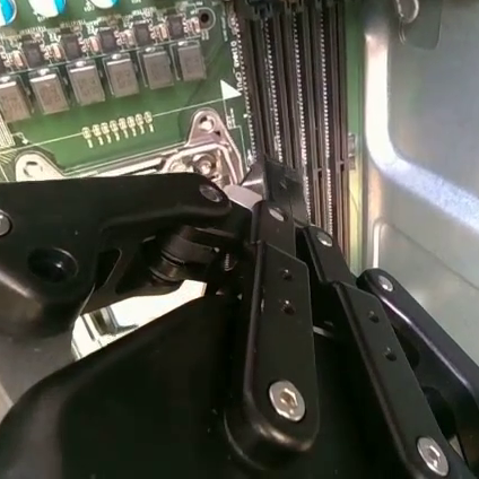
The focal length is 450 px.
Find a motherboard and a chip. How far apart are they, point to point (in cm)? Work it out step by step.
Motherboard: pixel (61, 55), depth ≈ 12.4 cm
Chip: pixel (156, 61), depth ≈ 12.9 cm
Difference across the image ≈ 2.5 cm
Depth difference = 12.9 − 12.4 = 0.5 cm
Total distance = √(difference across the image² + depth difference²) = √(2.5² + 0.5²) = 2.5 cm
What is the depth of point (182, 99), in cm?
14.4
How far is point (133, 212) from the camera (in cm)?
8.8
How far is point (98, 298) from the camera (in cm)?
9.0
